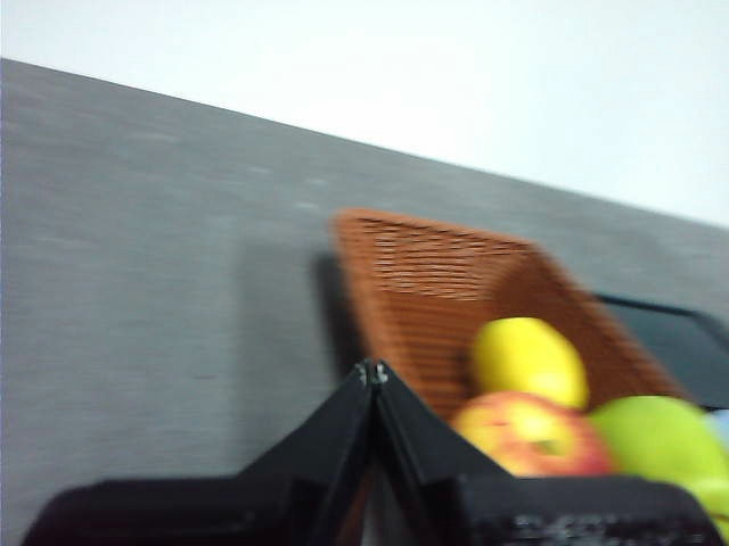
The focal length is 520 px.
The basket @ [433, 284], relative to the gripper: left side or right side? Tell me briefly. Right.
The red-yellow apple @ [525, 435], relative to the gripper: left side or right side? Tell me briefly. Right.
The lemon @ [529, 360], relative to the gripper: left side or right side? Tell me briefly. Right.
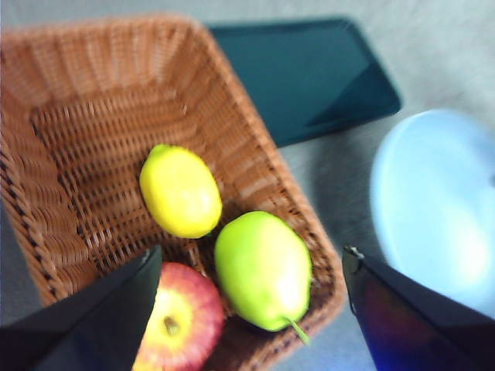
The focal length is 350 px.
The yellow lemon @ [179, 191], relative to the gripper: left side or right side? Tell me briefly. Left.
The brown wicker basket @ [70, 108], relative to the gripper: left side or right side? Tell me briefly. Left.
